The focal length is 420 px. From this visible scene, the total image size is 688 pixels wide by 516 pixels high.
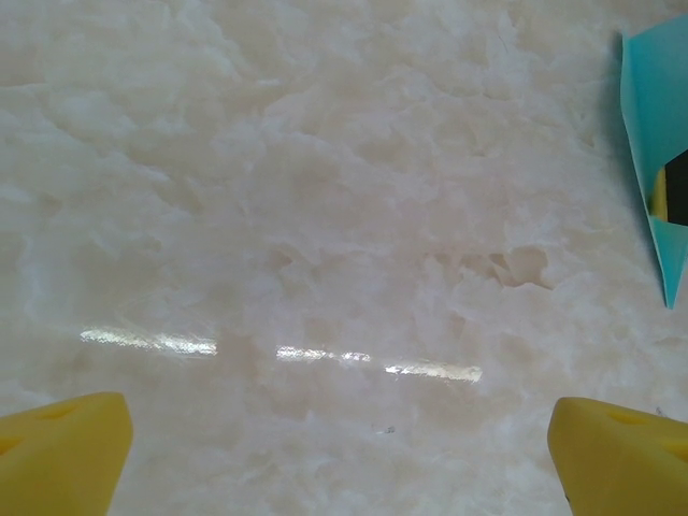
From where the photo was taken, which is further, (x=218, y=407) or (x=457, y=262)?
(x=457, y=262)

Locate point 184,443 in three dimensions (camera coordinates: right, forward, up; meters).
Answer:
(-0.075, 0.207, -0.090)

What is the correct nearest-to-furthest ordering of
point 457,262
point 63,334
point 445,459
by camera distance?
point 63,334 < point 445,459 < point 457,262

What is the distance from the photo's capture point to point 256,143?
0.796 feet

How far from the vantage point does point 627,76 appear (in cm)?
29.1

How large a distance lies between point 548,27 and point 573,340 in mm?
222

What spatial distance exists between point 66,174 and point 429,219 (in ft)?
0.66

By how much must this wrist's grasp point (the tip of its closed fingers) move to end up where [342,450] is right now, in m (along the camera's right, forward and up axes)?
(0.002, 0.128, -0.065)

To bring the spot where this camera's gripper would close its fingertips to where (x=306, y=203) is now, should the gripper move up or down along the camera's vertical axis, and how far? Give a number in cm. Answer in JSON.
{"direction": "up", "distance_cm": 6.7}

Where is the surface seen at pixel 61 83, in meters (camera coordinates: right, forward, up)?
(-0.149, 0.227, 0.097)

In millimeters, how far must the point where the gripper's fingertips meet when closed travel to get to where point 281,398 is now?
135

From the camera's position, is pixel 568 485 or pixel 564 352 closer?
pixel 568 485

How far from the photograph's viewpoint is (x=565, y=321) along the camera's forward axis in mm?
262

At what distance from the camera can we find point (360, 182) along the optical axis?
0.824 feet

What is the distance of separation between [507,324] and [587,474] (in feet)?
0.59

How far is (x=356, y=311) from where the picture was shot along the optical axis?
0.24 metres

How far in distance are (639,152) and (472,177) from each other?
12.3 cm

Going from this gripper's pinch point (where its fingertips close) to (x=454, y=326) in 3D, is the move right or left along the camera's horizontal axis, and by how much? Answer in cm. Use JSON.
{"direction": "right", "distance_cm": 6.8}

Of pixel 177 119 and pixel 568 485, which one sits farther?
pixel 177 119

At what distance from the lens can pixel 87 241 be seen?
21.5 cm

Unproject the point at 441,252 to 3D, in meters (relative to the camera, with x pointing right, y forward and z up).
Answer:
(0.062, 0.254, 0.006)

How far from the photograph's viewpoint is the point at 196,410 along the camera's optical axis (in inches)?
8.31

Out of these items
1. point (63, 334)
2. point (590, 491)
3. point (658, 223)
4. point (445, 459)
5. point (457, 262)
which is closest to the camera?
point (590, 491)

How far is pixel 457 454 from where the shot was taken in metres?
0.23

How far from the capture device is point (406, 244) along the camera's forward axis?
25.0 centimetres

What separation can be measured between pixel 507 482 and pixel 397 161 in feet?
0.64

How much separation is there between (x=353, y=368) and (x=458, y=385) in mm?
63
